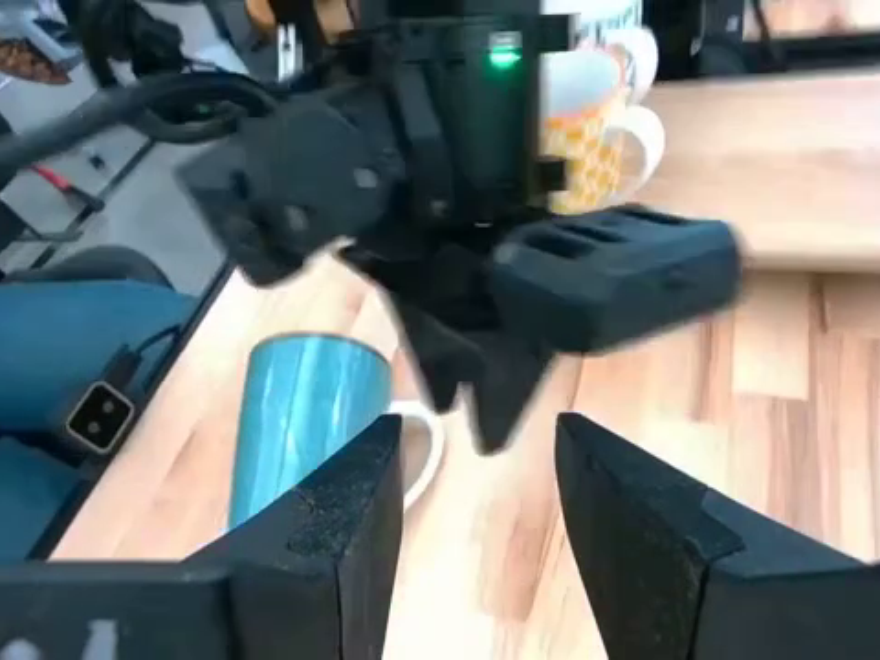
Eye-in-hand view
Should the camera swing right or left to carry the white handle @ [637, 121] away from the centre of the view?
Left
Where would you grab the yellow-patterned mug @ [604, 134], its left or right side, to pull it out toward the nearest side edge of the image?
Right
